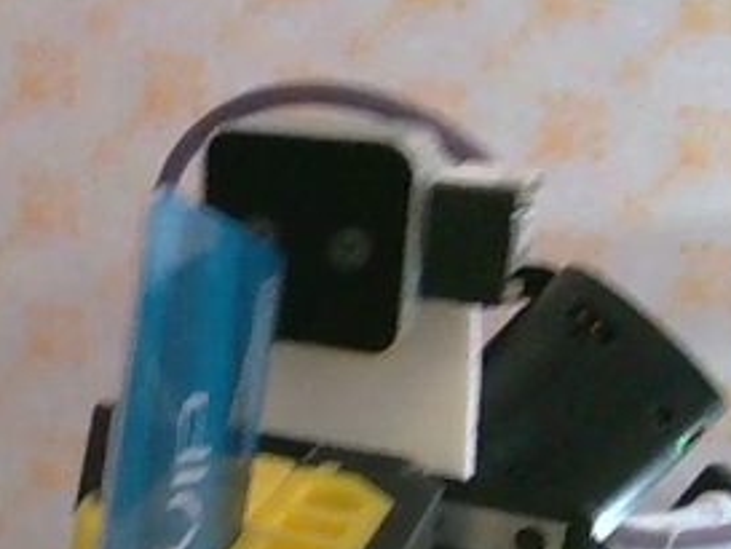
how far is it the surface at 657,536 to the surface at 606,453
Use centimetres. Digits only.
18.5
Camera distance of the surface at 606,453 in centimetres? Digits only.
27.0
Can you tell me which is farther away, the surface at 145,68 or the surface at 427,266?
surface at 145,68
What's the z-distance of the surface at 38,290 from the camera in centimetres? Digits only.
74.2
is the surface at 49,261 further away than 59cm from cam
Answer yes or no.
yes
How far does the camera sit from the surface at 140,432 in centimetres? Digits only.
11.2
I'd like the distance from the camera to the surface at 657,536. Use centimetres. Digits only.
43.5
